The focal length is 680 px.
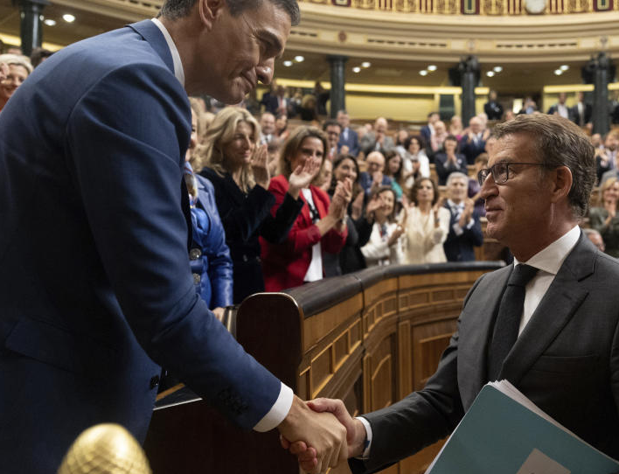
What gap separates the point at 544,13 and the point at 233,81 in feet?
50.1

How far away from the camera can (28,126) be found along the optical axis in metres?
0.96

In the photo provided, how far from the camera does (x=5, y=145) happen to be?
97 centimetres

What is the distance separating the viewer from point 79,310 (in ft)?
3.13

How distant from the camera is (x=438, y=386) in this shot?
147cm

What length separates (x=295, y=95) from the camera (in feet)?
38.1

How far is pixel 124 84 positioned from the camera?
0.93 metres

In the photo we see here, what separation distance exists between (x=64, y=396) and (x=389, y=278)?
263 cm

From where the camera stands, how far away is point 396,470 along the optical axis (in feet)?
10.9

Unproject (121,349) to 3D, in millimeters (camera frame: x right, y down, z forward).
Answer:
(-278, 167, 1002)

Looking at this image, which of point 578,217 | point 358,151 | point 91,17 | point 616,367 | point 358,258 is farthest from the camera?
point 91,17

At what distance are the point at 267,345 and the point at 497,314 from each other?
0.47 m

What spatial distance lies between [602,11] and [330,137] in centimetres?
1082

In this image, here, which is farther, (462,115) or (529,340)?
(462,115)

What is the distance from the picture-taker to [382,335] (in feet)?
10.5

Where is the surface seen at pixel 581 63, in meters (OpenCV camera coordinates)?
(6.01, -3.83, 15.01)

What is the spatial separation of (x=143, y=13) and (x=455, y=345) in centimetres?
1090

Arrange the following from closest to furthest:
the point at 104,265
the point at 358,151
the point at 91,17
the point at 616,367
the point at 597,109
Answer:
1. the point at 104,265
2. the point at 616,367
3. the point at 358,151
4. the point at 91,17
5. the point at 597,109

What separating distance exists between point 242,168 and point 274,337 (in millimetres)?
1437

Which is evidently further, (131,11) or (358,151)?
(131,11)

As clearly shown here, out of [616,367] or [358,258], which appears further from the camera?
[358,258]

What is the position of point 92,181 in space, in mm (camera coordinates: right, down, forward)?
(-287, -73, 897)

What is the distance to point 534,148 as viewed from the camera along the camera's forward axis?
4.28 ft
